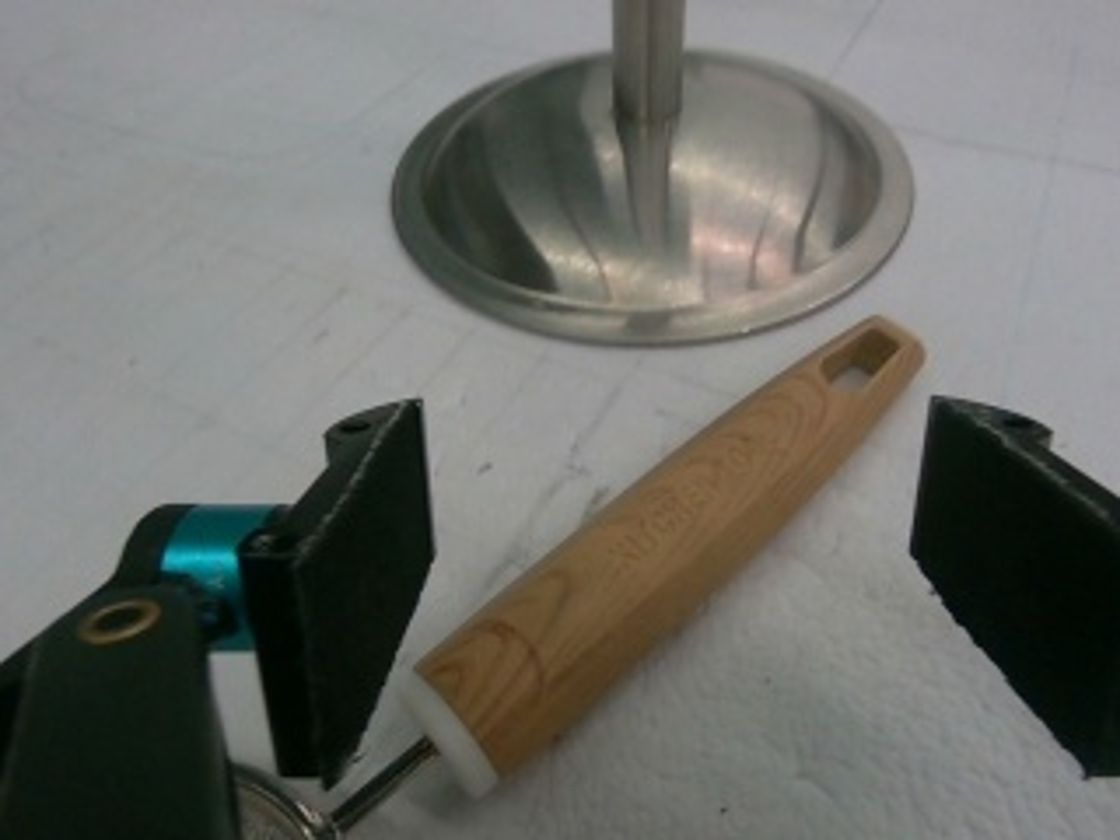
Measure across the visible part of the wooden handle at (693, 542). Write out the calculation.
Physical size ~ 2.1 cm
Endpoints: (641, 481), (725, 579)
Size in pixels = sqrt((725 - 641)**2 + (579 - 481)**2) = 129 px
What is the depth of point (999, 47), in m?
0.269
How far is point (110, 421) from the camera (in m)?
0.164
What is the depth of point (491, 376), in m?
0.168
